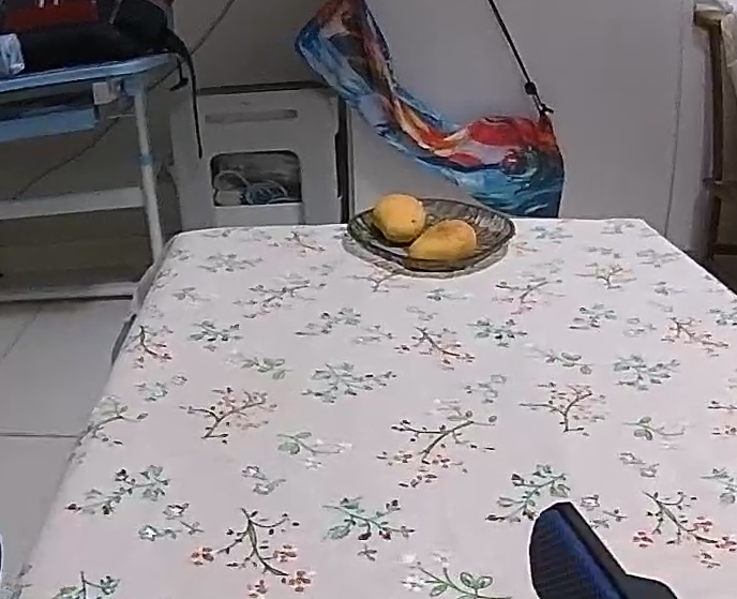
Less than 2 feet from the camera: is that where pixel (211, 5) is? Write 1 for yes and 0 for no.
0
Which object lies further away from the lens, pixel (394, 575) or pixel (91, 360)?
Pixel (91, 360), it's more distant.
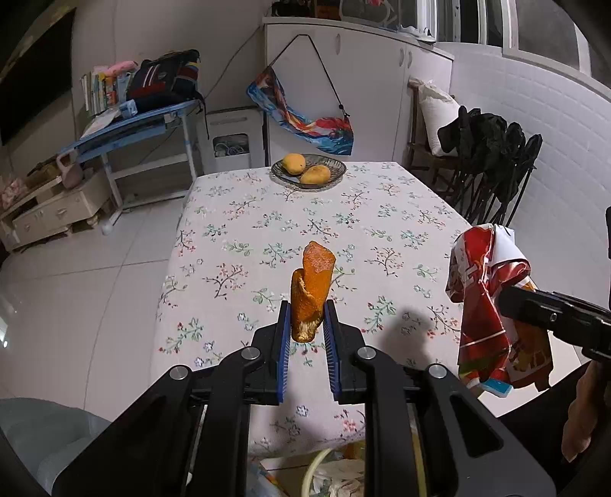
Less than 0.27 feet from the camera: is that where pixel (286, 418) is? Write 1 for yes and 0 for no.
0
Which object lies further away from the lens, pixel (321, 403) or pixel (395, 288)?
Pixel (395, 288), it's more distant.
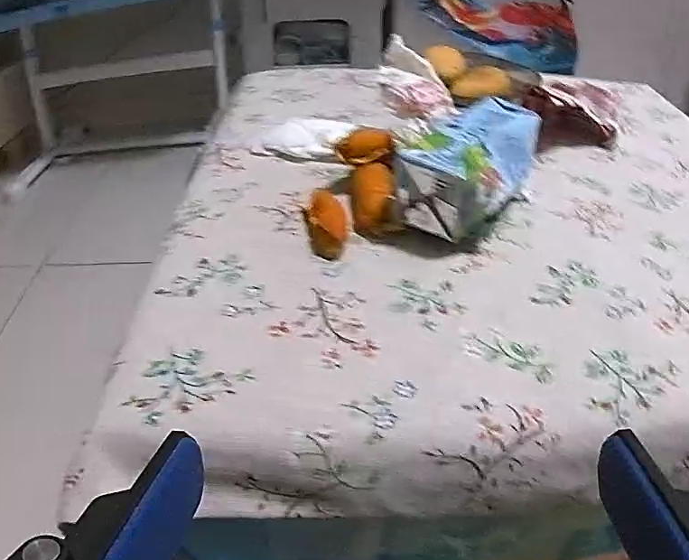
Less than 0.9 feet from the camera: is that where pixel (456, 75) is? Write 1 for yes and 0 for no.
0
Which object lies further away from the lens, pixel (281, 550) or pixel (140, 150)?
Pixel (140, 150), it's more distant.
